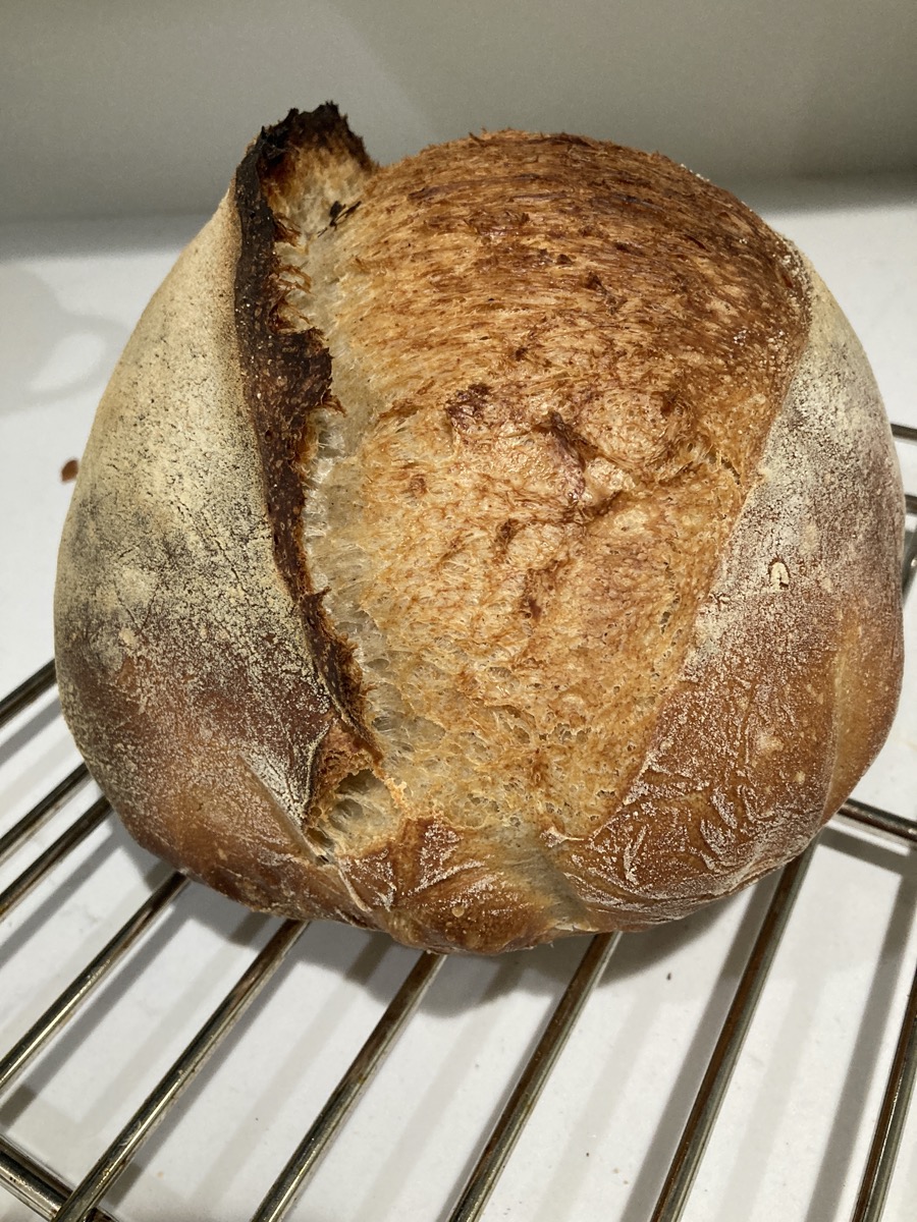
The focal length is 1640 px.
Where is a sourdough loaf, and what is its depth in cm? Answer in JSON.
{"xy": [484, 545], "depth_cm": 39.1}
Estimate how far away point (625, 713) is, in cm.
39.1
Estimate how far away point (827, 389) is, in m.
0.424
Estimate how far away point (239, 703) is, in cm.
40.4
